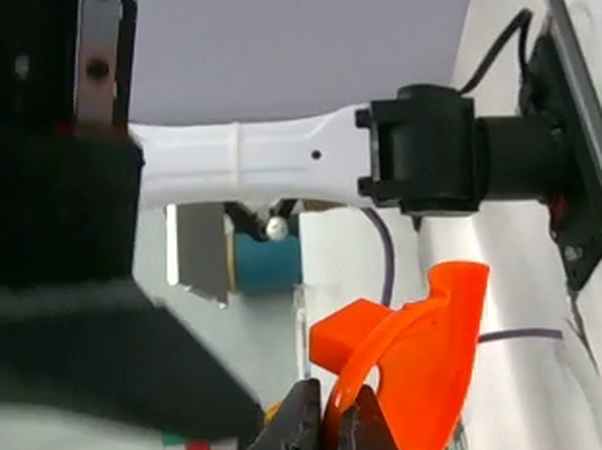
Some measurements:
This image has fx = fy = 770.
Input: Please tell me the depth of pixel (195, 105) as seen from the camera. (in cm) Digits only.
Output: 92.2
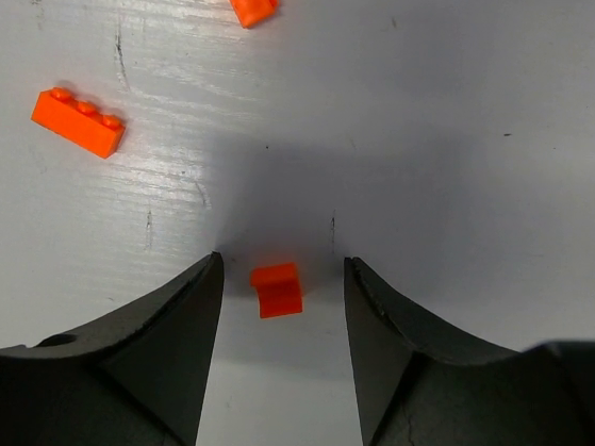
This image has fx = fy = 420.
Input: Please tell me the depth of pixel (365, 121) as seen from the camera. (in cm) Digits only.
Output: 13.0
